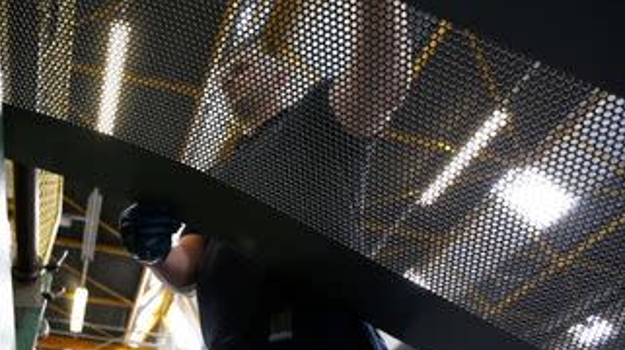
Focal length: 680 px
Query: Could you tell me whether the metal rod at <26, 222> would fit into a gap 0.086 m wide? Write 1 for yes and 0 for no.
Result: 1
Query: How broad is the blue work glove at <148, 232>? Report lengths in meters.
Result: 0.14 m
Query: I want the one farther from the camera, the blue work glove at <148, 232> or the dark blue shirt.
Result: The blue work glove
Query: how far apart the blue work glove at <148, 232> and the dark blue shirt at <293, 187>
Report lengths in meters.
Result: 0.53 m
